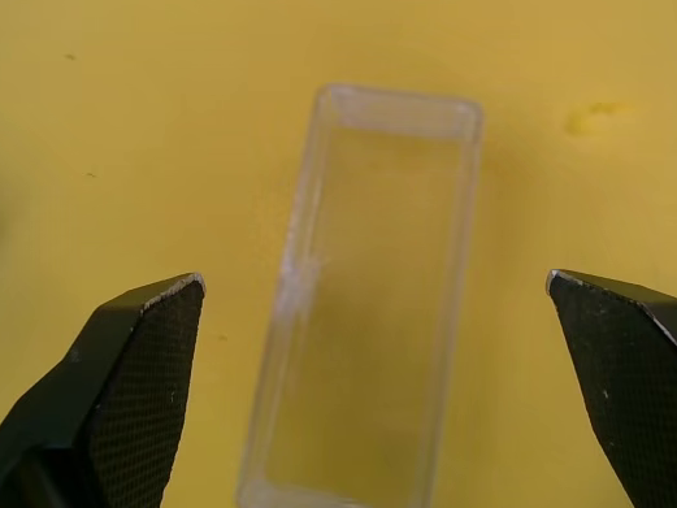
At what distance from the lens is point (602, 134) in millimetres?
128

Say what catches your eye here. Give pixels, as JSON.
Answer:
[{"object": "clear cover", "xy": [364, 328]}]

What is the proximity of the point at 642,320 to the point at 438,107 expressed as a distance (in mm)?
74

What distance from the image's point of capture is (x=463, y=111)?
126 mm

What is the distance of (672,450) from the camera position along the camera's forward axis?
2.65 inches

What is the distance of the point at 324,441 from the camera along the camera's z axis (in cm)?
11.2

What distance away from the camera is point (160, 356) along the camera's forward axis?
0.08 meters

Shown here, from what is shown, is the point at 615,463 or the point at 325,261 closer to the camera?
the point at 615,463

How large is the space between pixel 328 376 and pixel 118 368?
6.1 cm

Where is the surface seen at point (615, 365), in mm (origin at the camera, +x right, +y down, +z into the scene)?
(44, 18, 80)

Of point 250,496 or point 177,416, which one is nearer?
point 177,416

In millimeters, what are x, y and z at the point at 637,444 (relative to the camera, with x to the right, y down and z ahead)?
(44, 28, 75)

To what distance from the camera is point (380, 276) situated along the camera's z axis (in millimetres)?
124

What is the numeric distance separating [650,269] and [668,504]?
0.06m

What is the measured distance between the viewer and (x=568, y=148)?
0.13m

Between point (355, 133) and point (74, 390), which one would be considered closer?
point (74, 390)

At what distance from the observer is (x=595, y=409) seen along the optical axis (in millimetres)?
86

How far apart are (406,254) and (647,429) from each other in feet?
0.21
